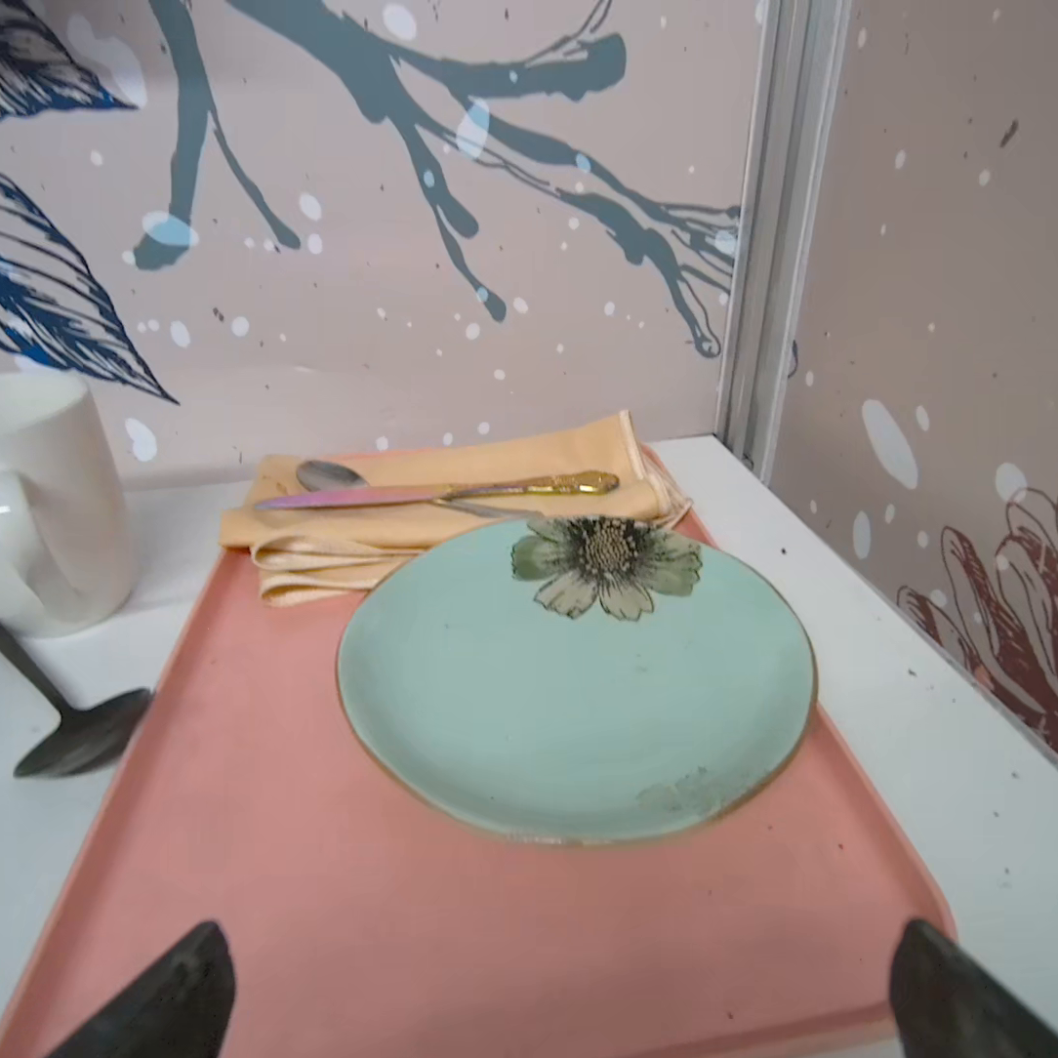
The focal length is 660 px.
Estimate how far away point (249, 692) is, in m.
0.289
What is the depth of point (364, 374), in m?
0.486
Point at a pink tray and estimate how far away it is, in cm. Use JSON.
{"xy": [441, 975], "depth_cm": 19.5}
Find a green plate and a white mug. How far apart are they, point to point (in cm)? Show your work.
Green plate: at (574, 701), depth ≈ 27.6 cm
White mug: at (4, 496), depth ≈ 25.2 cm
Difference in the image plane ≈ 23.3 cm
Depth difference = 27.6 − 25.2 = 2.4 cm
Straight-line distance = √(difference in the image plane² + depth difference²) = √(23.3² + 2.4²) = 23.4 cm
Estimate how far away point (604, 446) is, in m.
0.454
